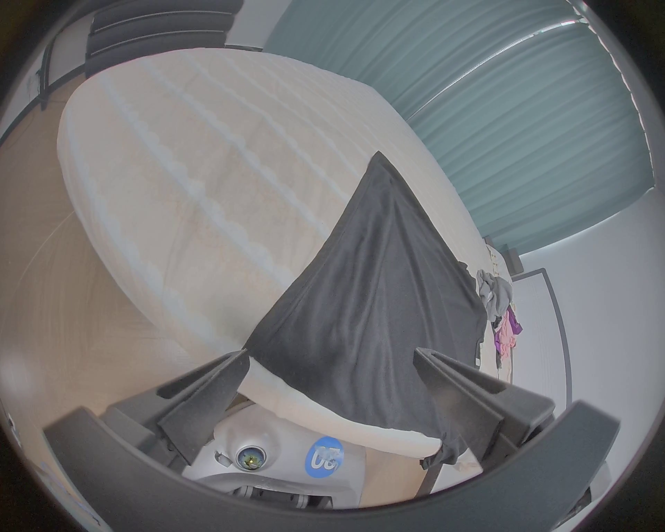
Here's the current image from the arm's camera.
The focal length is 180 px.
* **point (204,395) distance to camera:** 5.0 centimetres
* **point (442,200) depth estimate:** 63.7 centimetres
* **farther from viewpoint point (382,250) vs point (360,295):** point (382,250)
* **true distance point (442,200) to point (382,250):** 59.4 centimetres
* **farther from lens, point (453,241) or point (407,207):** point (453,241)
